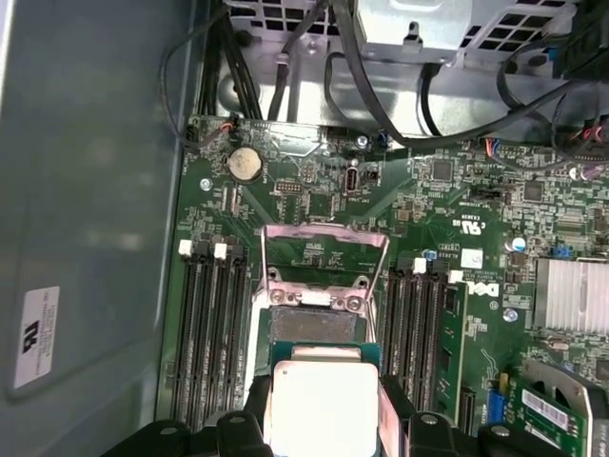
which farther the cpu at (324, 401) vs the socket at (315, 327) ... socket
point (288, 49) depth (from camera) (mm) ... 251
d(the socket at (315, 327), the cpu at (324, 401)) (mm) ... 78
point (250, 334) camera range (mm) ... 229
Distance (point (250, 334), point (158, 249)) (mm) ... 74
point (135, 254)/point (542, 444) farther from lens ... point (135, 254)
